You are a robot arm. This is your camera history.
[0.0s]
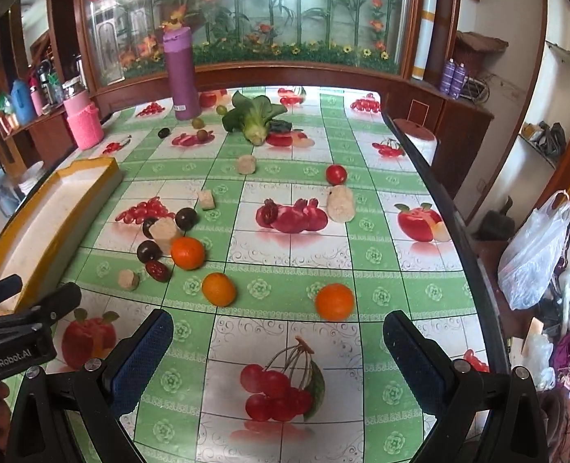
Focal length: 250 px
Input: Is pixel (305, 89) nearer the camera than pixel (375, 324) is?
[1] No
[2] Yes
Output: [1] No
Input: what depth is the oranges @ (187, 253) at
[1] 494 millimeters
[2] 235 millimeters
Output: [2] 235 millimeters
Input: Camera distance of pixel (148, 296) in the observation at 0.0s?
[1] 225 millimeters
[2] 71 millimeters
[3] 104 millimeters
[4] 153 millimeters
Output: [1] 225 millimeters
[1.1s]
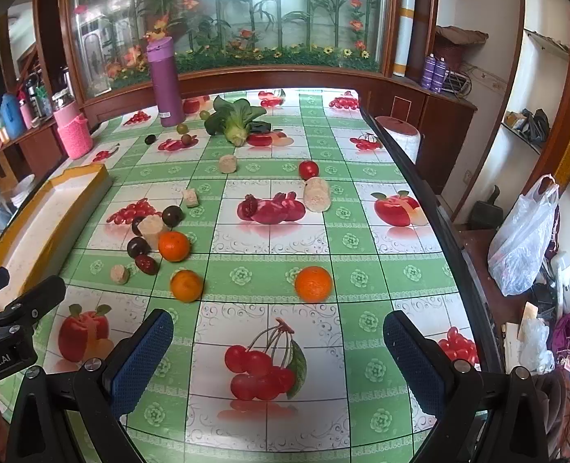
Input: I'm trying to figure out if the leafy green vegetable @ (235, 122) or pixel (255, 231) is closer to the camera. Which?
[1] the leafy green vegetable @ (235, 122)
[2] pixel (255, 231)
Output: [2] pixel (255, 231)
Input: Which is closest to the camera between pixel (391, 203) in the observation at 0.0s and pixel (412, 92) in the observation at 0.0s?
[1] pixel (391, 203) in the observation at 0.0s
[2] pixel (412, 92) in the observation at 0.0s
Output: [1] pixel (391, 203) in the observation at 0.0s
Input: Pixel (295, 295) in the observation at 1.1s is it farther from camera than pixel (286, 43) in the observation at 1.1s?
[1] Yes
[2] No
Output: [2] No
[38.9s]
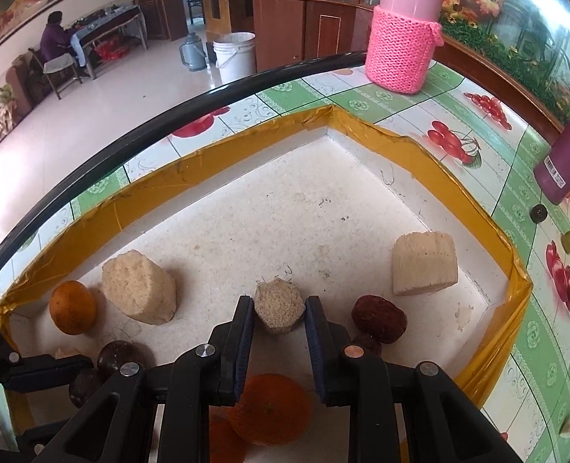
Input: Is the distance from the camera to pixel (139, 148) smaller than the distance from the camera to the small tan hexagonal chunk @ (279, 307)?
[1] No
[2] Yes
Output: [1] No
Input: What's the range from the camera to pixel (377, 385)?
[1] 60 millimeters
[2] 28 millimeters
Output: [1] 60 millimeters
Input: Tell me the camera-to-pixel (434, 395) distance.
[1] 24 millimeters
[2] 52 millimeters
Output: [2] 52 millimeters
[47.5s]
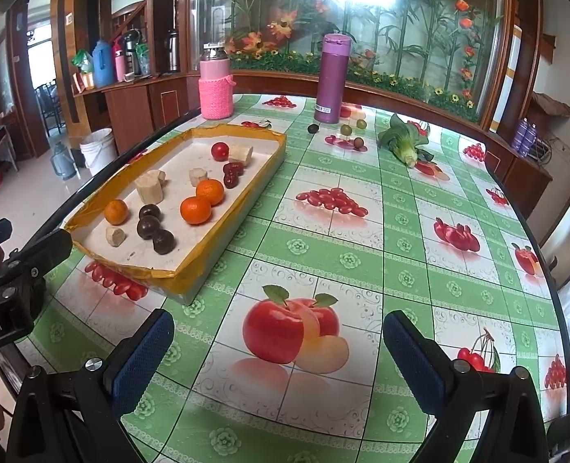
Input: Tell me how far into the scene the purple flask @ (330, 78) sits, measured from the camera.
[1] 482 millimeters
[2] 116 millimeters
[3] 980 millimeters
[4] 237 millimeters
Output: [1] 482 millimeters
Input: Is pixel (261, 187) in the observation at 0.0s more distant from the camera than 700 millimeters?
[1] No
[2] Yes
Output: [1] No
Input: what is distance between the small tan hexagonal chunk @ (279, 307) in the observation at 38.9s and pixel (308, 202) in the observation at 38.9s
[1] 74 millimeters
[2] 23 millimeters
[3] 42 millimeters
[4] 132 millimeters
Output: [1] 74 millimeters
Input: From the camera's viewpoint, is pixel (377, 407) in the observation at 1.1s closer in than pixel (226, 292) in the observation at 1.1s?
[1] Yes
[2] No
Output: [1] Yes
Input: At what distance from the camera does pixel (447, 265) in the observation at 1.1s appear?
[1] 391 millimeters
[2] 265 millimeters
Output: [2] 265 millimeters
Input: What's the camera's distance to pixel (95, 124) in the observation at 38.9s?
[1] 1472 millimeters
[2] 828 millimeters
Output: [1] 1472 millimeters
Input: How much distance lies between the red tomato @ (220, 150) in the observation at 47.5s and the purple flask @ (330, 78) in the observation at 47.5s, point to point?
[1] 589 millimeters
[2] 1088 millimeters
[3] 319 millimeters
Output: [3] 319 millimeters
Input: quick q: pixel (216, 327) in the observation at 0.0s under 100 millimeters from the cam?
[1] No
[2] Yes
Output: [1] No
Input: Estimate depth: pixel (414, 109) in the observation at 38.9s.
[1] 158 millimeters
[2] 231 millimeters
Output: [2] 231 millimeters
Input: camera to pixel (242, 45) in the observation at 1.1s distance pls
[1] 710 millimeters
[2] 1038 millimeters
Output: [2] 1038 millimeters
